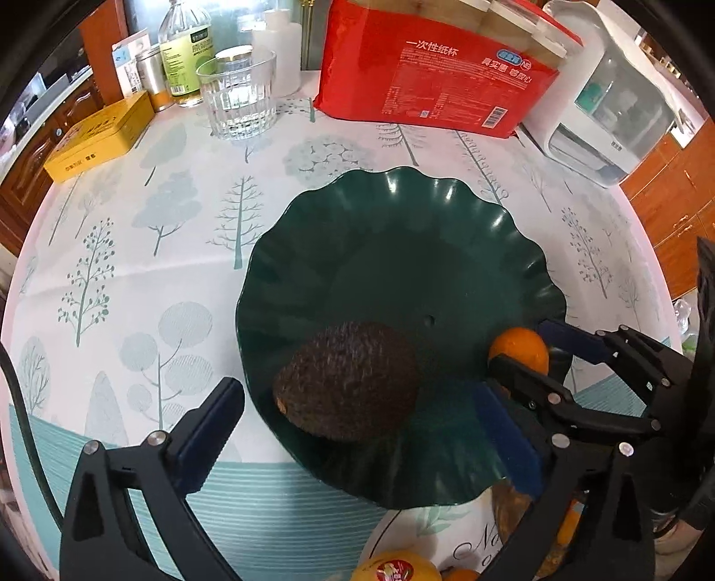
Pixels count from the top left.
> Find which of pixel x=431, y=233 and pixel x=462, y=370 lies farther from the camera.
I think pixel x=431, y=233.
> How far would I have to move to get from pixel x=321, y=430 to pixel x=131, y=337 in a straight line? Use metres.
Estimated: 0.158 metres.
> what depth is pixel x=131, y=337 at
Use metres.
Pixel x=131, y=337 sits about 0.152 metres away.
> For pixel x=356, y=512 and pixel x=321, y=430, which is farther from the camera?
Pixel x=356, y=512 is the more distant one.
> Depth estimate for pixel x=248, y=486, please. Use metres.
0.133 metres.
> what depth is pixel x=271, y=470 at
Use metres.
I'd say 0.140 metres.
